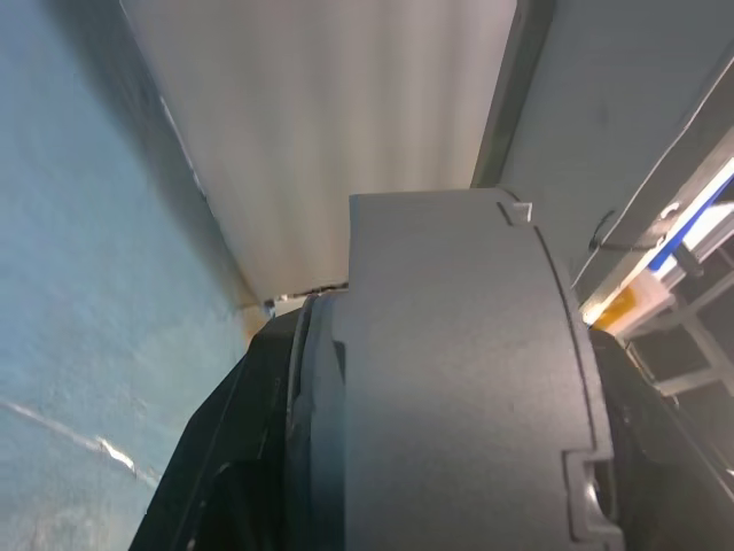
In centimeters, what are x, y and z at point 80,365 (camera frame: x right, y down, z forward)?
(-14.8, 4.1, 22.9)

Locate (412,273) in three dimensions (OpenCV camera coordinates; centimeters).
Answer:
(0.6, -0.2, 6.9)

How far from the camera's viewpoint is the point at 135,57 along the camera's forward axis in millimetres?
536

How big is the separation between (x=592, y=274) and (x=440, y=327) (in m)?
0.43

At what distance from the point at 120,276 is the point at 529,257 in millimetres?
315

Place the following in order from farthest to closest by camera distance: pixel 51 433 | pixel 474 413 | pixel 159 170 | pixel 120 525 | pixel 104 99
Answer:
pixel 159 170, pixel 104 99, pixel 120 525, pixel 51 433, pixel 474 413

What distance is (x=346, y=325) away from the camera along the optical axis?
64 mm

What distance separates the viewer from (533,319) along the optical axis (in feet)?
0.22

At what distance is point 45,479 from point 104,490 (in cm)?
4.4

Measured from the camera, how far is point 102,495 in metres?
0.21

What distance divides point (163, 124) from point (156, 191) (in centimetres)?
17.7

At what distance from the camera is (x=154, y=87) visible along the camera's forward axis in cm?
58.3

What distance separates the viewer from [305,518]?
6.3cm

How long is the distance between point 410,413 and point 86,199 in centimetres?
31.2

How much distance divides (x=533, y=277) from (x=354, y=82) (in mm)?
640

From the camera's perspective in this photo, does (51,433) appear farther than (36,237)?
No

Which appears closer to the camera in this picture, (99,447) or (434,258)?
(434,258)

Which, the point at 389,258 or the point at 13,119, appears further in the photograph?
the point at 13,119

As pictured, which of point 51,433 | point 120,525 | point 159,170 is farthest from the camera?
point 159,170

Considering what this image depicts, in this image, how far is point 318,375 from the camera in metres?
0.07

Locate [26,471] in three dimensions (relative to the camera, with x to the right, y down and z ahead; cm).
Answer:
(-13.2, 7.1, 17.1)

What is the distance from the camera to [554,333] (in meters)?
0.07

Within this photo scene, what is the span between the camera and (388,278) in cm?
6.9
